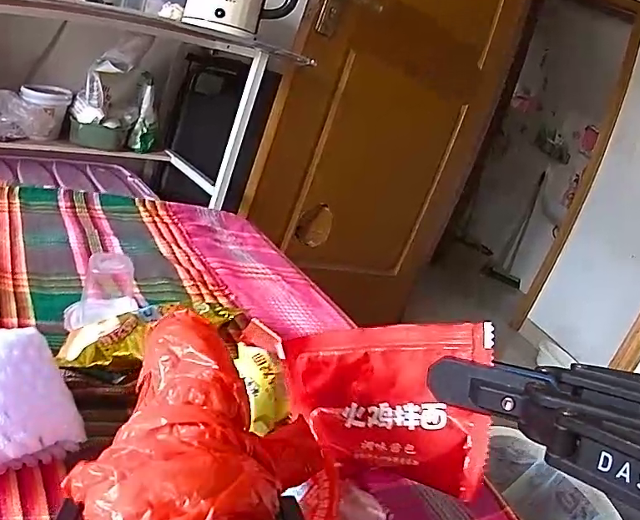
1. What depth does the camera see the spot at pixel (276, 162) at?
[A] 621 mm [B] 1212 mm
[B]
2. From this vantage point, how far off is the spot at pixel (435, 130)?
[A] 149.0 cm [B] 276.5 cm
[A]
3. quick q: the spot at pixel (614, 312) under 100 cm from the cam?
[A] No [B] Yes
[A]
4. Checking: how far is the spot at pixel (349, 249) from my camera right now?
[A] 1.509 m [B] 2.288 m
[A]
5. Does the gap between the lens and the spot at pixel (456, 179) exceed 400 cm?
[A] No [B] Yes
[A]
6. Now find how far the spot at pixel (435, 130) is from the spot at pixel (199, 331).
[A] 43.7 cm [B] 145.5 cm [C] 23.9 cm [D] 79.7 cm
[B]
